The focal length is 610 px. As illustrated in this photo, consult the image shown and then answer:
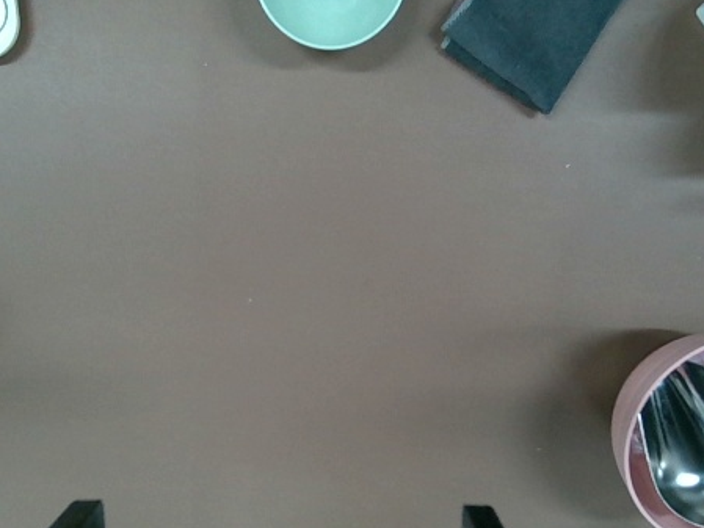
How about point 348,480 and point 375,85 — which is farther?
point 348,480

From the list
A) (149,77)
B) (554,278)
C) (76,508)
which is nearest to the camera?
(76,508)

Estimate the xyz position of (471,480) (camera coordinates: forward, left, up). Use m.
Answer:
(0.606, -0.120, -0.219)

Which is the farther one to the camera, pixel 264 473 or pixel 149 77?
pixel 264 473

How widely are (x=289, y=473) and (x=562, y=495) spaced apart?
27.9 cm

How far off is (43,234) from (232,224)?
0.578 feet

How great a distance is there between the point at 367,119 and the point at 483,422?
0.311 meters

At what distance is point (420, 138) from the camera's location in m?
0.553

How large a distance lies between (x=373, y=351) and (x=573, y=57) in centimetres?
31.4

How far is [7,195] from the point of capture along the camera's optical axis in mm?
543

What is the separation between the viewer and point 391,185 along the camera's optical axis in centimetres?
55.8

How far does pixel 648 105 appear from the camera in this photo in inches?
21.93

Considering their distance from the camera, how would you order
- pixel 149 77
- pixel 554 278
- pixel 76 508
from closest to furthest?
pixel 76 508
pixel 149 77
pixel 554 278

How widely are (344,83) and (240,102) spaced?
0.093 m

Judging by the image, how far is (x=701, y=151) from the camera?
565 mm

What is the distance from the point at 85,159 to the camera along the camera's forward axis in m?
0.542

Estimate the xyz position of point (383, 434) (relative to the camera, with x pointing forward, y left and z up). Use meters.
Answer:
(0.594, -0.031, -0.170)

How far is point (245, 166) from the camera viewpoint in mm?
549

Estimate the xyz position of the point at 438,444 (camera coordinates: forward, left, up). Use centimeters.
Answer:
(59.8, -8.6, -18.0)

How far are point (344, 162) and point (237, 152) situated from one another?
9.6 centimetres

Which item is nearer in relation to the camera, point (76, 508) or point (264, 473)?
point (76, 508)

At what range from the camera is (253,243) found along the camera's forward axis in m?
0.560

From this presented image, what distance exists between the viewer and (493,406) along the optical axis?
595mm
